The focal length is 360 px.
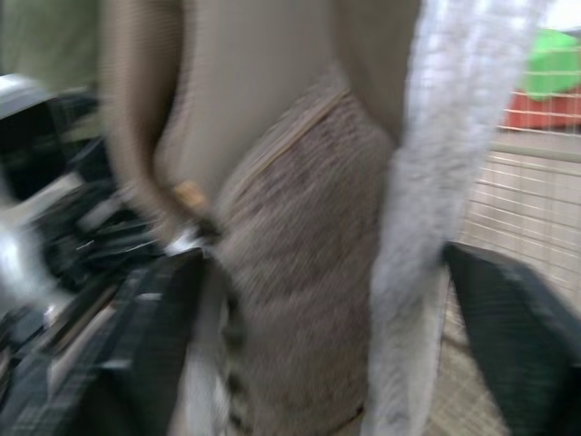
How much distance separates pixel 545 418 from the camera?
0.206ft

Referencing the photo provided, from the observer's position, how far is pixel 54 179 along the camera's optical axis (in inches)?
6.46

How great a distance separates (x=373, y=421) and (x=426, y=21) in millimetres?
99

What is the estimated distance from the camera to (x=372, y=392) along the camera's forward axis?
93mm

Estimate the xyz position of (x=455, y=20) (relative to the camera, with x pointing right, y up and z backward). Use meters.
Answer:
(0.034, 0.041, -0.073)

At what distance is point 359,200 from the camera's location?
0.08 metres

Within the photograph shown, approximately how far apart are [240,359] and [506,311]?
0.206 feet

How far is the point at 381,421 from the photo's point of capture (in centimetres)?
9.5

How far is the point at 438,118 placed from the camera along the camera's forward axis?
7.8cm

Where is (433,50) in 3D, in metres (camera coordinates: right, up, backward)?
(0.030, 0.035, -0.072)

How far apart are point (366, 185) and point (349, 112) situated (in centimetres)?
1.7

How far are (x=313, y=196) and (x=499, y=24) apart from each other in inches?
2.10

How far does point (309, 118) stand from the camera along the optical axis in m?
0.08

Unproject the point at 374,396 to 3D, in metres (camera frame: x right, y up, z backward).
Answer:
(0.022, -0.047, -0.093)

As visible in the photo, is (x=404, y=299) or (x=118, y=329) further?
(x=404, y=299)

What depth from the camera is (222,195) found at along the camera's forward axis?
84 millimetres

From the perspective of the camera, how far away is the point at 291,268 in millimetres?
86

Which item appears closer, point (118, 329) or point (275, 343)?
point (118, 329)

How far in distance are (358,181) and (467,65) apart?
32 millimetres

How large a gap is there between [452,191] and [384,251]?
0.071ft
